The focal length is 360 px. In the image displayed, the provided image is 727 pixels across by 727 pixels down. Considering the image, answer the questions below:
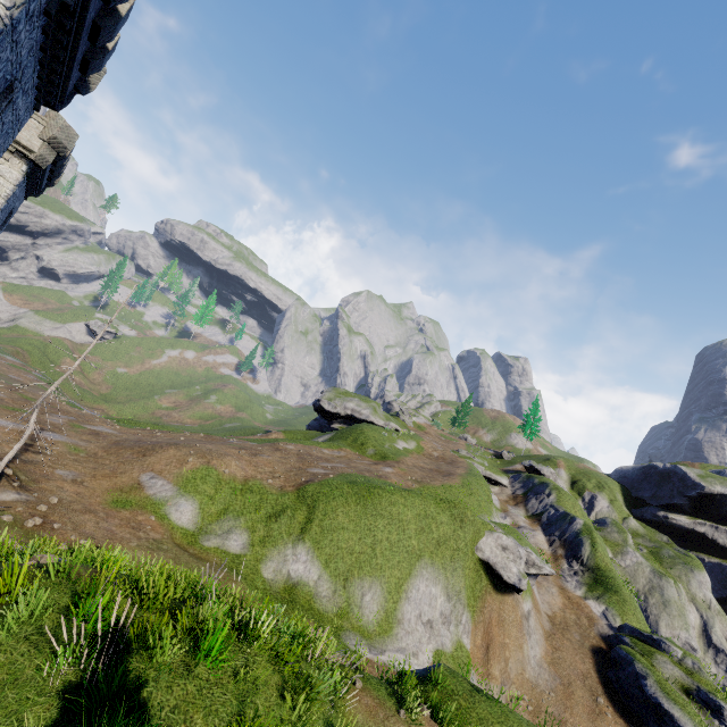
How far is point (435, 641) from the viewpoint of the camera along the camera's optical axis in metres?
18.5

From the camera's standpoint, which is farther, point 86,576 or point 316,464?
point 316,464

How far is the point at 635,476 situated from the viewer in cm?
5375

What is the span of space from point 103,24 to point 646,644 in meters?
39.3

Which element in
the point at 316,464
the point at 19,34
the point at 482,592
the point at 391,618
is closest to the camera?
the point at 19,34

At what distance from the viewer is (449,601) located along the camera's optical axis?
2006 centimetres

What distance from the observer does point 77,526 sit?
45.4ft

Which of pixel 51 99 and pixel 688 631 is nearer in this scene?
pixel 51 99

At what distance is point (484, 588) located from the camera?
21.2 metres

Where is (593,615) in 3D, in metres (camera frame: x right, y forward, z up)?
(15.56, 24.59, -17.02)

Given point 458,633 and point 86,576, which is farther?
point 458,633

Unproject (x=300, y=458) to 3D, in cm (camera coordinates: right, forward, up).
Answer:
(-488, 2814, -734)

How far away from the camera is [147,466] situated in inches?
787

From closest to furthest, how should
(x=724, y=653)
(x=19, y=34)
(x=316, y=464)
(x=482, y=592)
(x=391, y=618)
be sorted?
(x=19, y=34)
(x=391, y=618)
(x=482, y=592)
(x=316, y=464)
(x=724, y=653)

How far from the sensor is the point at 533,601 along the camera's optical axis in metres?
22.6

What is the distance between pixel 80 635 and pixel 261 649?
3.35m

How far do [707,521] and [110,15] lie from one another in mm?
67437

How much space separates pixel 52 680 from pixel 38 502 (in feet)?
38.1

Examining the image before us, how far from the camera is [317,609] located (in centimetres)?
1706

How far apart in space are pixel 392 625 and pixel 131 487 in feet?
48.6

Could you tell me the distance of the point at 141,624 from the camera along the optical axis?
22.7ft

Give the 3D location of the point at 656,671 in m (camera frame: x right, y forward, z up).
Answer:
(15.54, 19.31, -16.39)

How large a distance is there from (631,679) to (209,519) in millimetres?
24014
